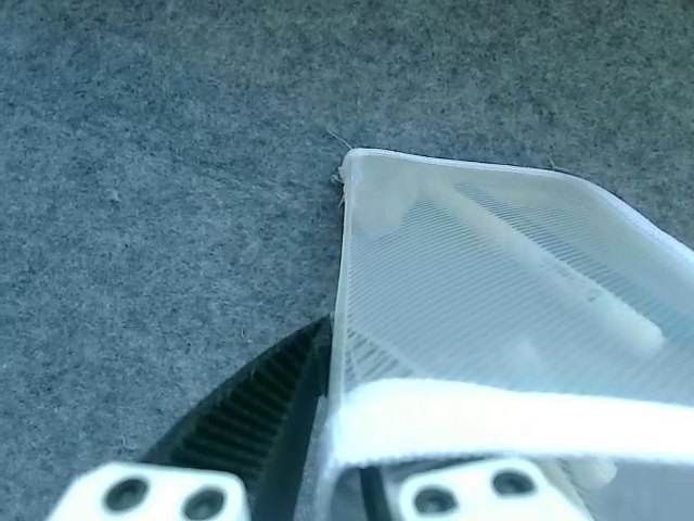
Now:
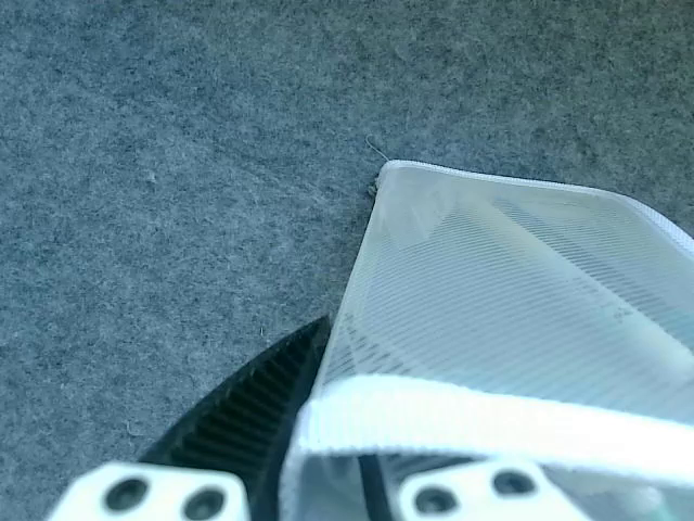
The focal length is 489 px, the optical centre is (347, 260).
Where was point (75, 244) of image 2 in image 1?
[50, 271]
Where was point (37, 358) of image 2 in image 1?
[28, 386]
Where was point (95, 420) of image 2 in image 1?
[92, 439]
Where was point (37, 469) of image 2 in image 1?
[43, 493]
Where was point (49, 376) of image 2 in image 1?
[42, 402]
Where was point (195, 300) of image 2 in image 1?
[173, 310]
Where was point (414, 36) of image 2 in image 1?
[355, 20]
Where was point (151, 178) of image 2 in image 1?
[114, 197]
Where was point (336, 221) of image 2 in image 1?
[302, 215]
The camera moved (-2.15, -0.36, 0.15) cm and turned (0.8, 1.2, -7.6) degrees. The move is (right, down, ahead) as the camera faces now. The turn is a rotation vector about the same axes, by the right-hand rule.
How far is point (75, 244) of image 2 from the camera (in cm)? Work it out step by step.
Match in image 1: (50, 271)
Lens distortion: small
Corrected for the turn = (50, 271) rotated by (-0.8, -1.2, 7.6) degrees = (37, 237)
Disparity in x = 37 − 75 = -38 px
Pixels from centre = 37 − 347 = -310 px
Depth = (focal length × move right − pixels from centre × move ahead) / disparity = (489 × (-2.15) − (-310) × 0.15) / (-38) = (-1051.35 − (-46.5)) / (-38) = -1004.85 / (-38) = 26.4 cm
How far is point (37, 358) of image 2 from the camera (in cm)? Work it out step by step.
Match in image 1: (28, 386)
Lens distortion: small
Corrected for the turn = (28, 386) rotated by (-0.8, -1.2, 7.6) degrees = (-2, 350)
Disparity in x = -2 − 37 = -39 px
Pixels from centre = -2 − 347 = -349 px
Depth = (focal length × move right − pixels from centre × move ahead) / disparity = (489 × (-2.15) − (-349) × 0.15) / (-39) = (-1051.35 − (-52.35)) / (-39) = -999 / (-39) = 25.6 cm
